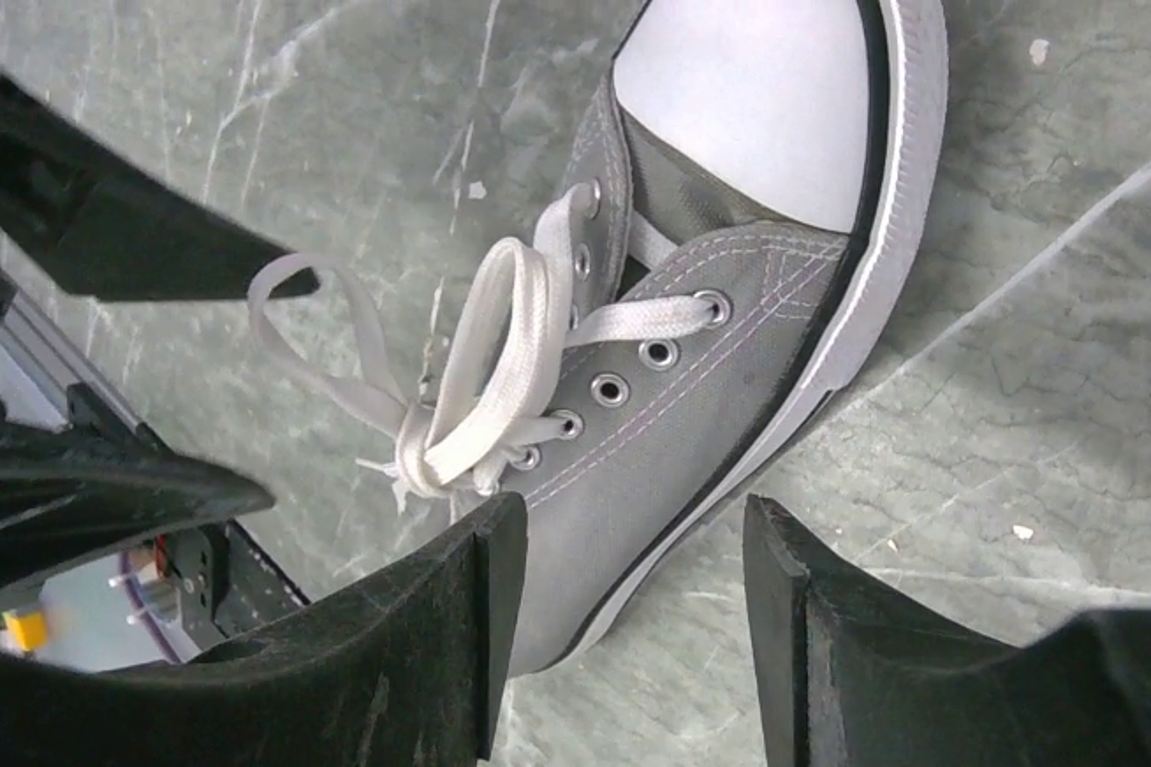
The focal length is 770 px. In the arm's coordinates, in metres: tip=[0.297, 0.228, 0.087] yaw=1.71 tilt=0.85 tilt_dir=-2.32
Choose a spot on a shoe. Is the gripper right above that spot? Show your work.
Shoe: at (689, 306)
Spot straight below the gripper: (771, 447)
Error right in the picture ≈ -0.008 m
Error up in the picture ≈ 0.037 m
Picture right, in the arm's axes = (cos(yaw), sin(yaw)) = (cos(1.71), sin(1.71)) = (-0.139, 0.990)
Picture up, in the arm's axes = (-sin(yaw), cos(yaw)) = (-0.990, -0.139)
Move = error right · picture right + error up · picture up = -0.008 · (-0.139, 0.990) + 0.037 · (-0.990, -0.139) = (-0.036, -0.013) m
Goal = tip + move = (0.297, 0.228) + (-0.036, -0.013) = (0.261, 0.215) m
Distance to move = √((-0.036)² + (-0.013)²) = 0.038 m
Lined up (within 0.02 m)? 0.038 ≥ 0.02, so no
